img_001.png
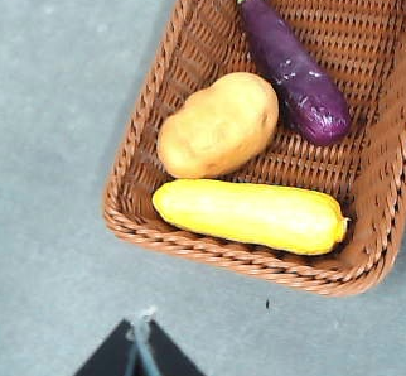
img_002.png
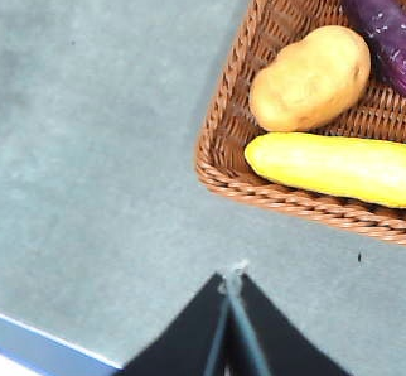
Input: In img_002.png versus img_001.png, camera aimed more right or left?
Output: Left
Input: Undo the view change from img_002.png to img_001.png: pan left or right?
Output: Left
